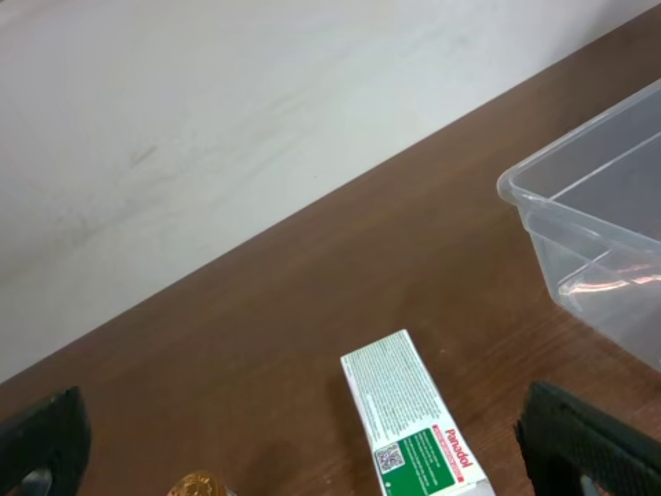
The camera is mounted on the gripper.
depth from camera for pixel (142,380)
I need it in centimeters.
46.2 centimeters.
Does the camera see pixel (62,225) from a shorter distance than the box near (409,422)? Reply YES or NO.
NO.
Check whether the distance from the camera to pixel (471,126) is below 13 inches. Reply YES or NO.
NO.
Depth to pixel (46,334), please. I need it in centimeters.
60.5 centimeters.
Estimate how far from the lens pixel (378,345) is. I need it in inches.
12.6 inches.
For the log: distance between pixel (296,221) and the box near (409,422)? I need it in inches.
15.6 inches.
